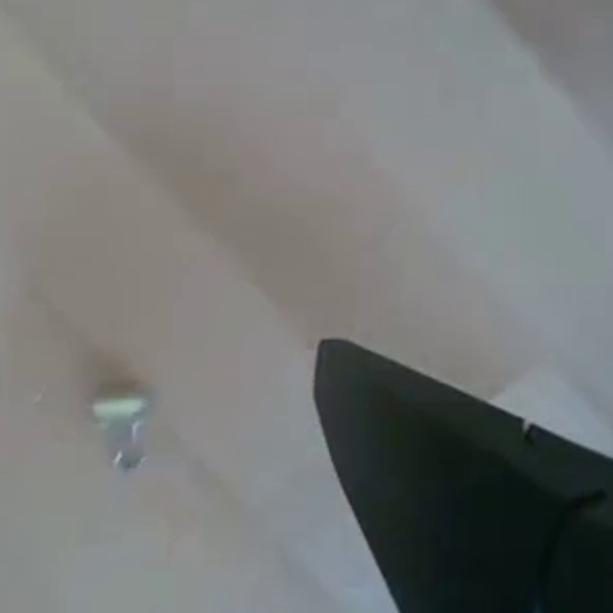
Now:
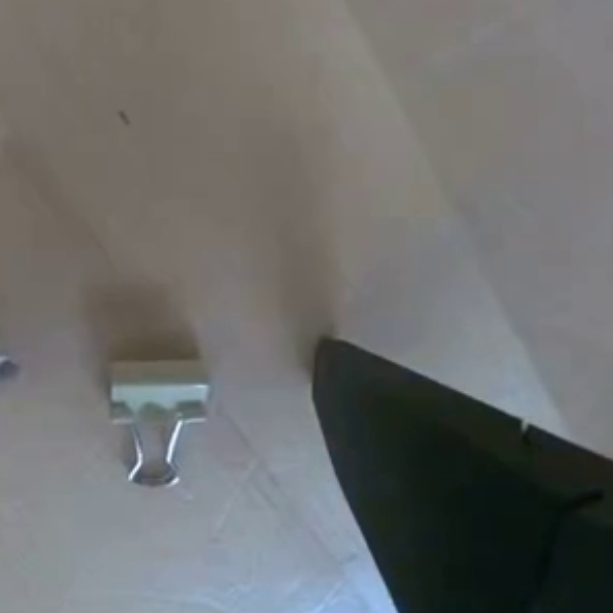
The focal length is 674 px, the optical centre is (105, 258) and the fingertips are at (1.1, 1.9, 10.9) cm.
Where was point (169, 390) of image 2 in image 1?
[123, 404]
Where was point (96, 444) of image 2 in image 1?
[92, 442]
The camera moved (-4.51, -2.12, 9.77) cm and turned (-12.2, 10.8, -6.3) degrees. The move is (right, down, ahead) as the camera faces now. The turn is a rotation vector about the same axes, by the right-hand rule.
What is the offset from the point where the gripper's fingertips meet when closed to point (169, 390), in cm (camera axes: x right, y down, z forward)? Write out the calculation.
In image 1: (123, 404)
Lens distortion: small
Without the rotation = (123, 404) rotated by (12.2, -10.8, 6.3) degrees = (-12, 253)
Shift in x = -12 − 169 = -181 px
Pixels from centre = -12 − 105 = -117 px
Depth = (focal length × move right − pixels from centre × move ahead) ÷ shift = (674 × (-4.51) − (-117) × 9.77) ÷ (-181) = (-3039.74 − (-1143.09)) ÷ (-181) = -1896.65 ÷ (-181) = 10.5 cm
Right of the camera = (x − centre x) × depth ÷ focal length = (169 − 105) × 10.5 ÷ 674 = 1.0 cm
Down from the camera = (y − centre y) × depth ÷ focal length = (390 − 258) × 10.5 ÷ 674 = 2.1 cm
Offset = (right, down, depth) − fingertips = (1.0, 2.1, 10.5) − (1.1, 1.9, 10.9) = (-0.1, 0.2, -0.4) cm
Would closing now pinch that exact spot? yes
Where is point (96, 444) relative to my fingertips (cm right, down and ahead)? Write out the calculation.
In image 1: (92, 442)
Lens distortion: small
Without the rotation = (92, 442) rotated by (12.2, -10.8, 6.3) degrees = (-47, 287)
Shift in y = 287 − 444 = -157 px
Pixels from centre = 287 − 258 = 29 px
Depth = (focal length × move down − pixels from centre × move ahead) ÷ shift = (674 × (-2.12) − 29 × 9.77) ÷ (-157) = (-1428.88 − 283.33) ÷ (-157) = -1712.21 ÷ (-157) = 10.9 cm
Right of the camera = (x − centre x) × depth ÷ focal length = (96 − 105) × 10.9 ÷ 674 = -0.1 cm
Down from the camera = (y − centre y) × depth ÷ focal length = (444 − 258) × 10.9 ÷ 674 = 3.0 cm
Offset = (right, down, depth) − fingertips = (-0.1, 3.0, 10.9) − (1.1, 1.9, 10.9) = (-1.2, 1.1, 0.0) cm
Would closing now pinch that exact spot? maybe
